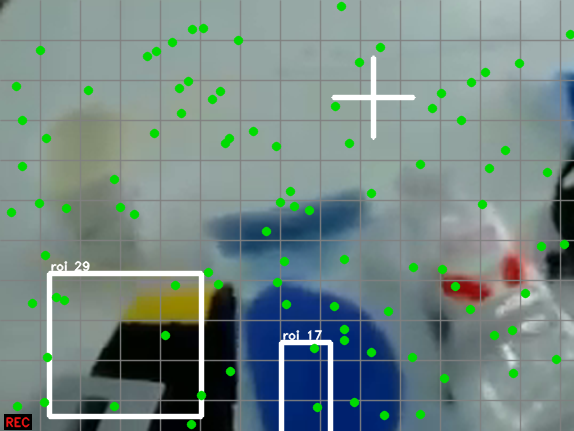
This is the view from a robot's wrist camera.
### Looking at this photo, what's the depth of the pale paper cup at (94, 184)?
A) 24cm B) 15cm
A

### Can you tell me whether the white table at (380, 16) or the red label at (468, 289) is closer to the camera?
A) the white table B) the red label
B

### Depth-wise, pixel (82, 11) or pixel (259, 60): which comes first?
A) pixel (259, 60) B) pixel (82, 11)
A

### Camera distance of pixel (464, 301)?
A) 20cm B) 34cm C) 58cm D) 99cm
A

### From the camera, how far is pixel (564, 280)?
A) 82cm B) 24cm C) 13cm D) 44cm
B

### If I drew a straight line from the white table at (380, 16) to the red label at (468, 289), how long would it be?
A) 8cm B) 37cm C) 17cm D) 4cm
B

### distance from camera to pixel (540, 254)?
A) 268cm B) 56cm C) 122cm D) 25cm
D

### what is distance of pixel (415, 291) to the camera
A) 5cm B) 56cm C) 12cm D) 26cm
D

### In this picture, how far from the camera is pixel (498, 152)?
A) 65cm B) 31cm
B

